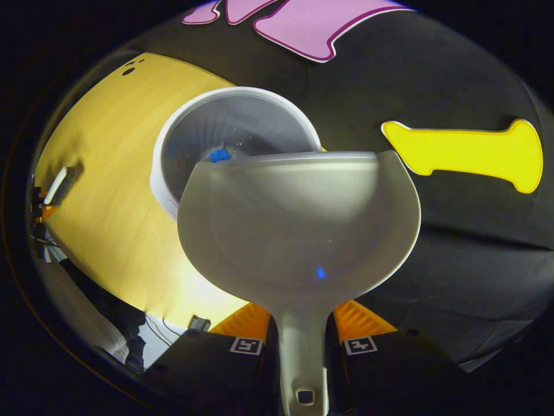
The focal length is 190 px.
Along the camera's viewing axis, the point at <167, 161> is 21 centimetres out.
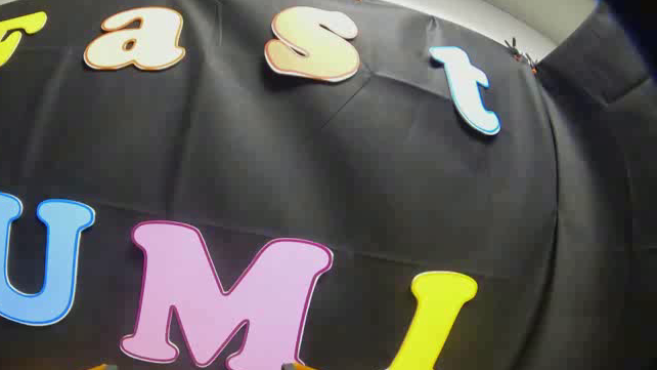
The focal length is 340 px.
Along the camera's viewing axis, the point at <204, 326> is 49 centimetres out.
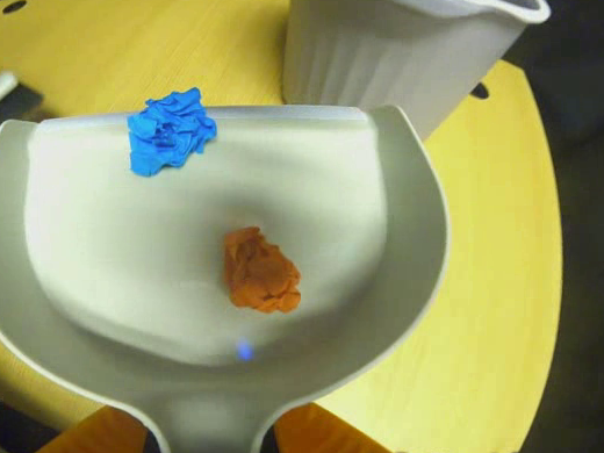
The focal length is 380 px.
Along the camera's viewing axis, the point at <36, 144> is 16 centimetres out.
